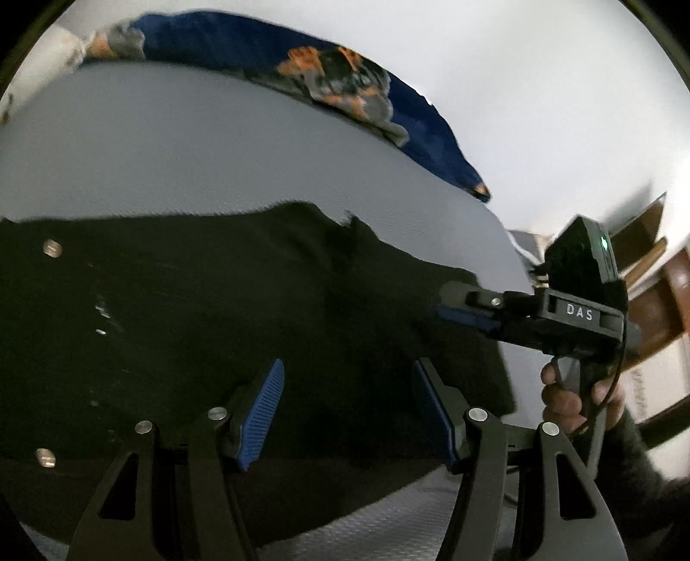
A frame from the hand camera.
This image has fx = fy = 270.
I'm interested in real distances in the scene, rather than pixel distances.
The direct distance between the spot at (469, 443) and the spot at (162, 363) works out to 0.171 m.
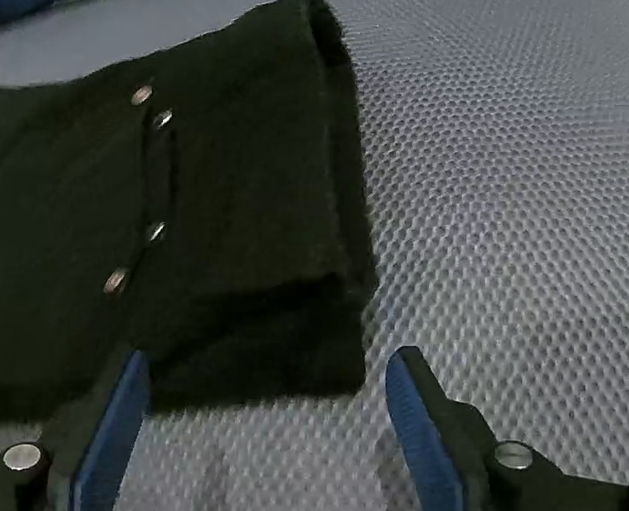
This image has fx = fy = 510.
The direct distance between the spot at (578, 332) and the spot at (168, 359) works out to 0.154 m.
